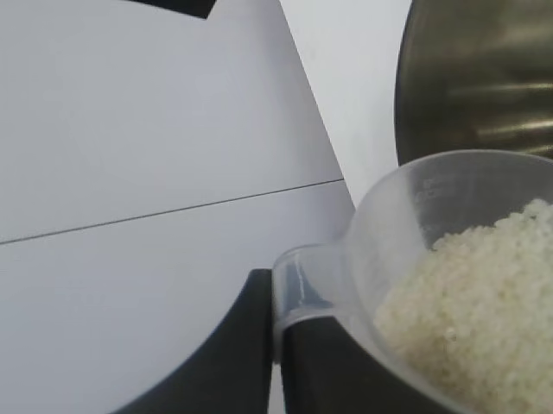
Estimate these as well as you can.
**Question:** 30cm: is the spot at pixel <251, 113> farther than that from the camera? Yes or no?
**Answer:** yes

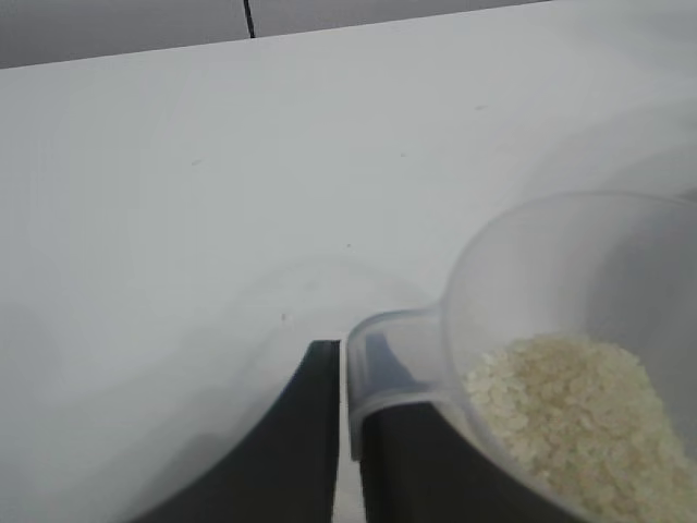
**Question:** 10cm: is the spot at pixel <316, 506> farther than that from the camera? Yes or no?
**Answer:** no

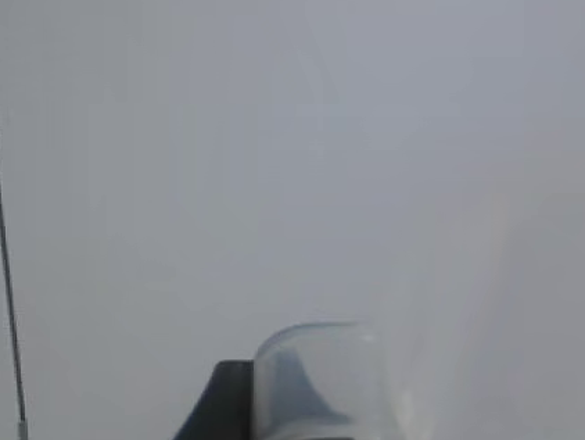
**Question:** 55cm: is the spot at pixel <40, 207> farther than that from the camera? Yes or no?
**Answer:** no

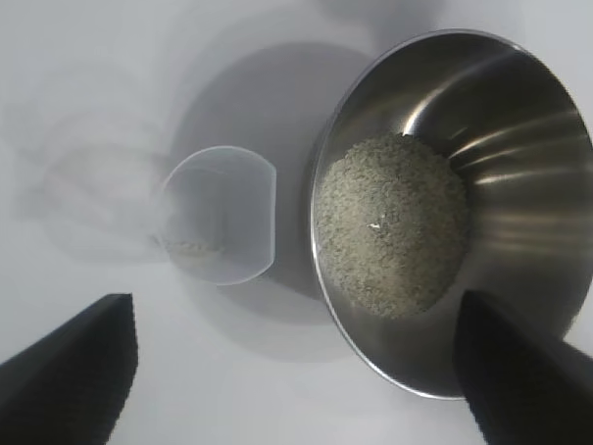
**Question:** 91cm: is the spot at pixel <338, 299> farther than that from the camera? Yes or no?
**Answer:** no

